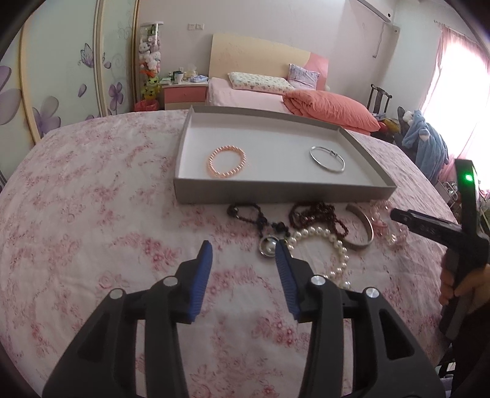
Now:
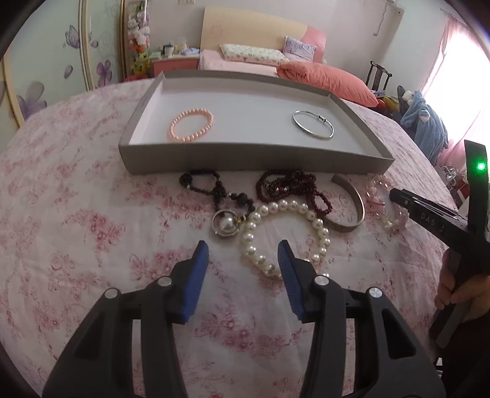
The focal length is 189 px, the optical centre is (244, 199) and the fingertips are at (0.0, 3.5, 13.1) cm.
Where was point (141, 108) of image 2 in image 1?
[182, 143]
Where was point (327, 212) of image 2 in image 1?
[345, 234]
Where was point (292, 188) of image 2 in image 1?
[317, 217]
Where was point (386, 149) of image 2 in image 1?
[389, 177]
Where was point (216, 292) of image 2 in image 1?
[267, 301]
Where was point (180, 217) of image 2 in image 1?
[231, 242]
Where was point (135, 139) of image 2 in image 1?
[181, 172]
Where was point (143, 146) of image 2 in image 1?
[193, 180]
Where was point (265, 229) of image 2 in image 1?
[299, 250]
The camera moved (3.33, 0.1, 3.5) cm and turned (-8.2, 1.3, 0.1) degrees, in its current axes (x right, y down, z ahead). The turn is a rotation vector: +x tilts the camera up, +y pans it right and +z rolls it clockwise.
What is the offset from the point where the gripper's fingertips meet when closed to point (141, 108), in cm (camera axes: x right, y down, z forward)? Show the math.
Same point in image 1: (182, 143)
Lens distortion: too large to triangulate
Depth ≈ 17.1 cm
Right of the camera ≈ -11.6 cm
Down from the camera ≈ -10.2 cm
From the fingertips = (right, down, depth) - fingertips = (-11.6, -10.2, 17.1) - (0.0, 3.5, 13.1) = (-11.6, -13.7, 4.0) cm
Between the fingers? no
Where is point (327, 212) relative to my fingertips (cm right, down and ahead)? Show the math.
Same point in image 1: (345, 234)
Lens distortion: too large to triangulate
Depth ≈ 15.1 cm
Right of the camera ≈ 7.2 cm
Down from the camera ≈ 1.1 cm
From the fingertips = (right, down, depth) - fingertips = (7.2, 1.1, 15.1) - (0.0, 3.5, 13.1) = (7.2, -2.4, 2.0) cm
Between the fingers? no
